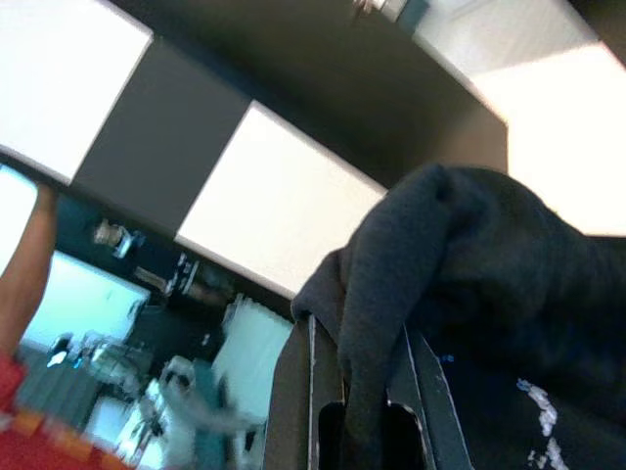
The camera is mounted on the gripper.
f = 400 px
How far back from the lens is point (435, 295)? 9.5 cm.
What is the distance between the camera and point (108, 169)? Looks like 77.8 cm.
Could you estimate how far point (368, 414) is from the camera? 6.6 cm.
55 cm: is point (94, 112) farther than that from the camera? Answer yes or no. yes
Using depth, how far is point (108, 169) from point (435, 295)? Looks like 82.3 cm.
